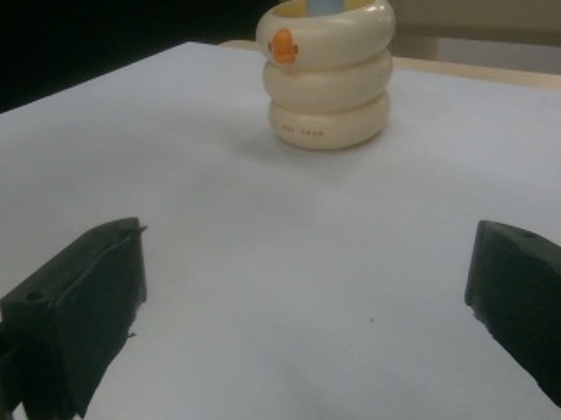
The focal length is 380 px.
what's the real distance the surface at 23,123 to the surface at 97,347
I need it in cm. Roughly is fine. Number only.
46

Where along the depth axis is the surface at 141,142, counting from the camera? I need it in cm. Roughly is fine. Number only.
36

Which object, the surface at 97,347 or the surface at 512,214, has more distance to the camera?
surface at 512,214

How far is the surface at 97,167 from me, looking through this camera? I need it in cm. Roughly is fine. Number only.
33

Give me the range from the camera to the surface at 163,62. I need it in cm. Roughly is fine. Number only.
55

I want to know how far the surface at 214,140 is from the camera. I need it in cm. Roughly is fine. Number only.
34

